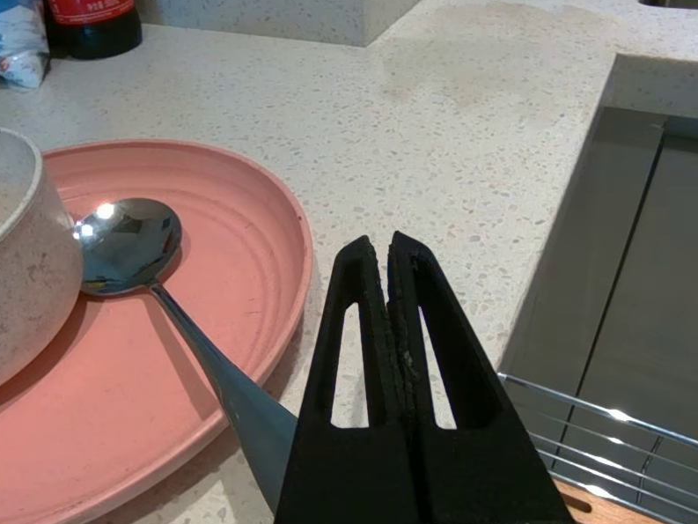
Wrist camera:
The depth of pixel (243,22) is 19 in.
From the viewpoint of this photo, the grey spoon at (128,247) is 10 in away.
The camera sees pixel (82,180) at a depth of 11 in.
Of the pink plate at (121,409) and pixel (86,307), the one sitting further away is pixel (86,307).
In this photo, of pixel (211,194) and pixel (197,376), the more distant one is pixel (211,194).
